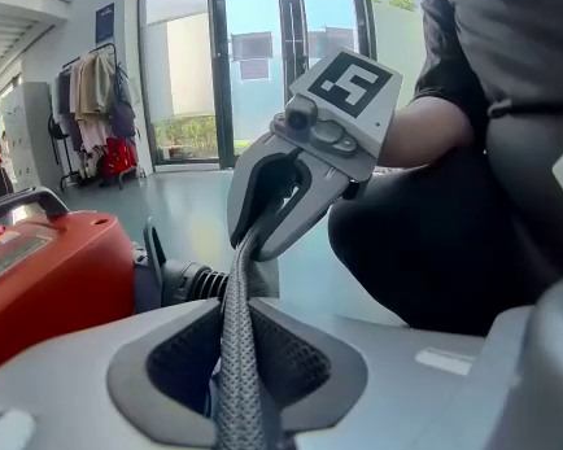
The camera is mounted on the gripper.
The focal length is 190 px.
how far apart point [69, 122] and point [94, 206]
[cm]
85.6 centimetres
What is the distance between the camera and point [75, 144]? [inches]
38.9 inches
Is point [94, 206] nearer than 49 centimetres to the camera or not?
no
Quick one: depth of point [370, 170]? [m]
0.148 metres
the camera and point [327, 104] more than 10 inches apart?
no
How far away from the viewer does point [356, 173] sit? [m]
0.149 metres
